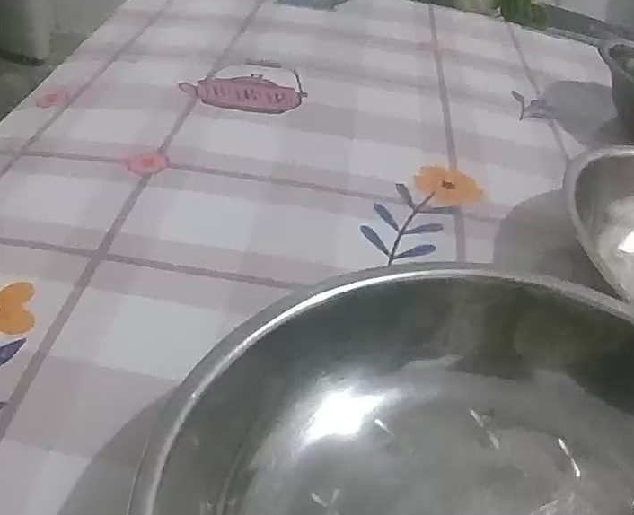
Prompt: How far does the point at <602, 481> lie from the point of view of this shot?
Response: Approximately 19.0 centimetres.

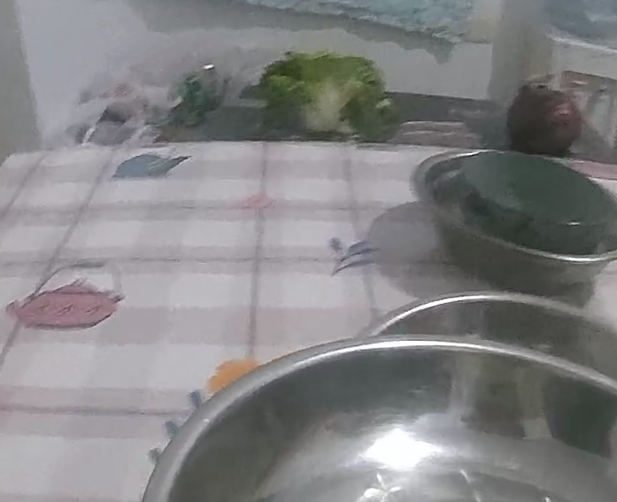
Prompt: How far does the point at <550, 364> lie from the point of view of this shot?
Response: Approximately 20.9 centimetres.

